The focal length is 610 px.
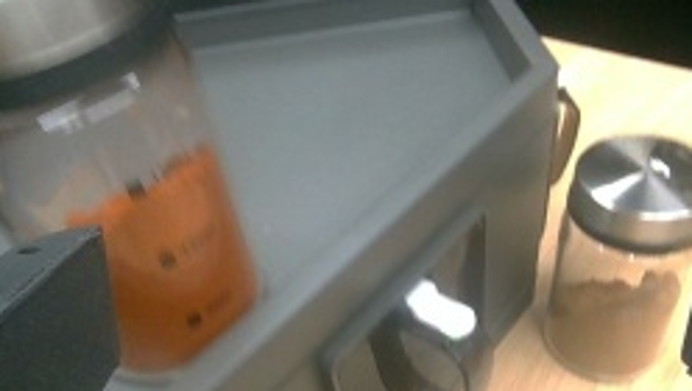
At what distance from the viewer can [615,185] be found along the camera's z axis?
213 mm

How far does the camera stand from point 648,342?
245 millimetres

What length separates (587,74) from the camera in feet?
1.483

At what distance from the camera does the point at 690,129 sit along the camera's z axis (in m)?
0.380

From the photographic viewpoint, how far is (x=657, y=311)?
0.761ft

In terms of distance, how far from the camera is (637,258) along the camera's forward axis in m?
0.216

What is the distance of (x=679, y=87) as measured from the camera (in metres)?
0.421

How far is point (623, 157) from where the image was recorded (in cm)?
22.0

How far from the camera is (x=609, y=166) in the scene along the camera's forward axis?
0.219 meters
